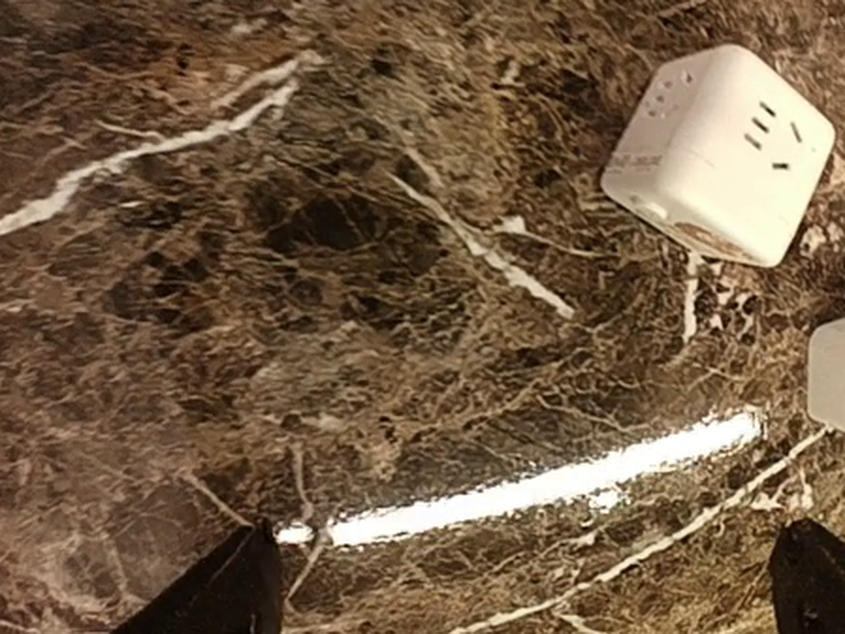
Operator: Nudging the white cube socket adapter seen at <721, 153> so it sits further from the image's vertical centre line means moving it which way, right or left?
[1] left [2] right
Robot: 2
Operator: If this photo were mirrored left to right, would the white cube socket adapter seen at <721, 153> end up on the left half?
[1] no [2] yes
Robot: 2
